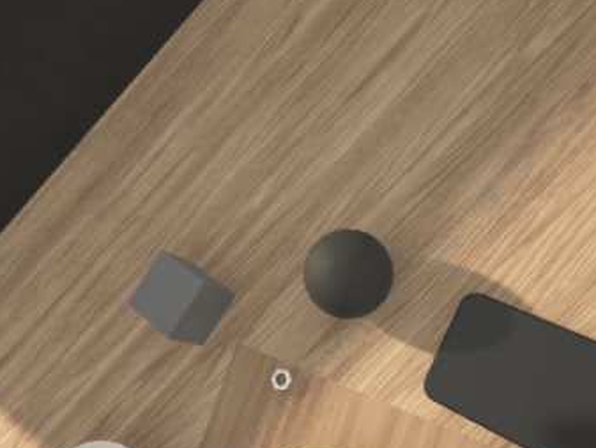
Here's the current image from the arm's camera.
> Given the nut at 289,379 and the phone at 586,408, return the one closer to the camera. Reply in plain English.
That would be the phone.
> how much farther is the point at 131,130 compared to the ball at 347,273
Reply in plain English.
It's 0.179 meters farther away.
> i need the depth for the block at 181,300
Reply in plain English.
Depth: 0.409 meters.
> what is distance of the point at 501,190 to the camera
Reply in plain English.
0.393 meters.
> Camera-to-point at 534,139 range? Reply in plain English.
The camera is 0.394 meters from the point at 534,139.
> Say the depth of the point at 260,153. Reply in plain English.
Roughly 0.474 meters.
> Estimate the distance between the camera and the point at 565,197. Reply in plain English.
Roughly 0.376 meters from the viewpoint.
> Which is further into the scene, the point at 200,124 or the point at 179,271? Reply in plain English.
the point at 200,124
